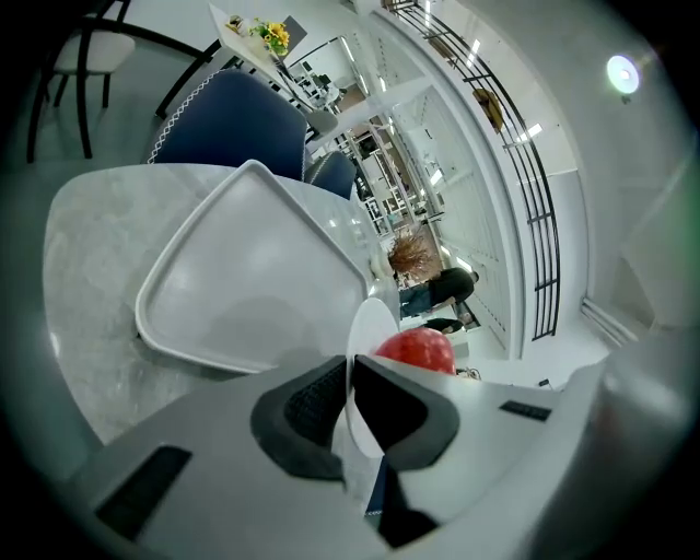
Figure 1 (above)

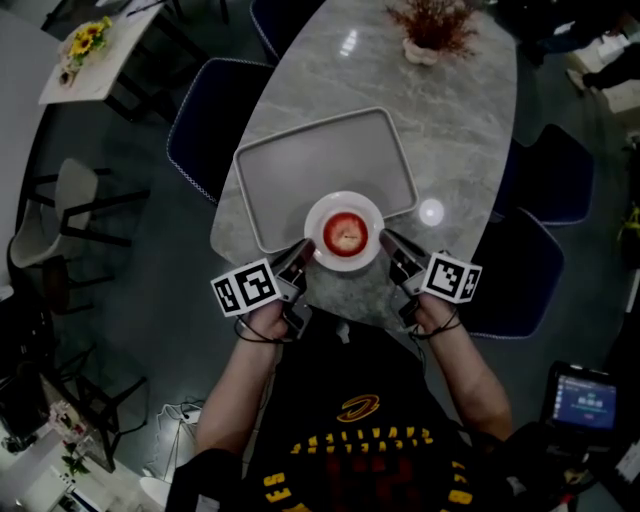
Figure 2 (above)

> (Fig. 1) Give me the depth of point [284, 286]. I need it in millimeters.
223
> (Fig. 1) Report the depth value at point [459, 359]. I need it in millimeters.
3279
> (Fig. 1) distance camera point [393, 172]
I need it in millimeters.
2287
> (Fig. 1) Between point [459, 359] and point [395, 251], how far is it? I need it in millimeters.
4184
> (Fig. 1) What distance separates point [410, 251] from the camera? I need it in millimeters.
589
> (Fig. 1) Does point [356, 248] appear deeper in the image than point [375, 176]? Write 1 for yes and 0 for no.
0
